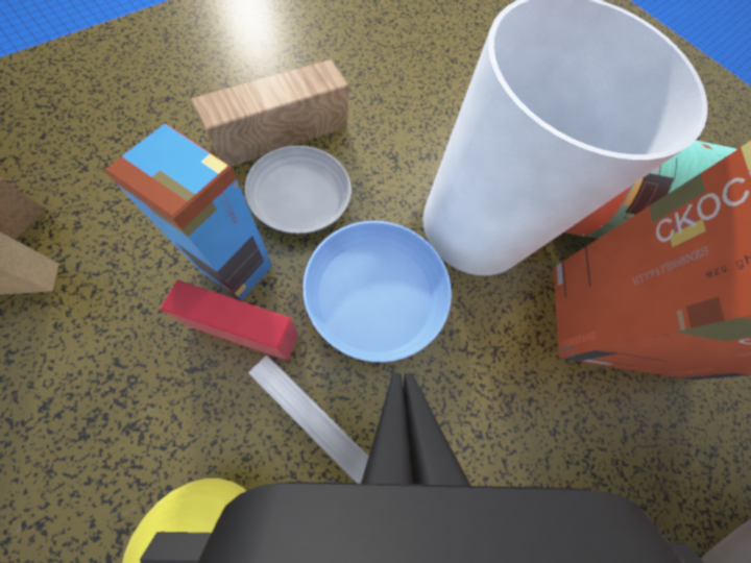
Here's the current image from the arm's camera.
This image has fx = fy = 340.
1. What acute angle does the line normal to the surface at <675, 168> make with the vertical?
18°
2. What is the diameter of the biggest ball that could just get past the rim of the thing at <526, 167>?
8.3 cm
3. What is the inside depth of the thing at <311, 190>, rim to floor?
1.0 cm
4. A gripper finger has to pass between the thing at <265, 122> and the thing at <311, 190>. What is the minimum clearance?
0.9 cm
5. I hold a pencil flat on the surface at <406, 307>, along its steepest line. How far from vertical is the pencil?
90°
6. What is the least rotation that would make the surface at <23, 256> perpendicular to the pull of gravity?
90°
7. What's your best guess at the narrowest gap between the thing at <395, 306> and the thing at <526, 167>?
1.0 cm
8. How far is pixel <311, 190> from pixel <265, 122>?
4.9 cm
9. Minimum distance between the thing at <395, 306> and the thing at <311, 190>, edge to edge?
1.1 cm
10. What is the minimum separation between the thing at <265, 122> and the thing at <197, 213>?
5.3 cm
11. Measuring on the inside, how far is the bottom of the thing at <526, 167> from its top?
11.1 cm
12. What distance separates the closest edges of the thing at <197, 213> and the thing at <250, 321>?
0.8 cm
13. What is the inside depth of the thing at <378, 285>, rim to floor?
1.6 cm
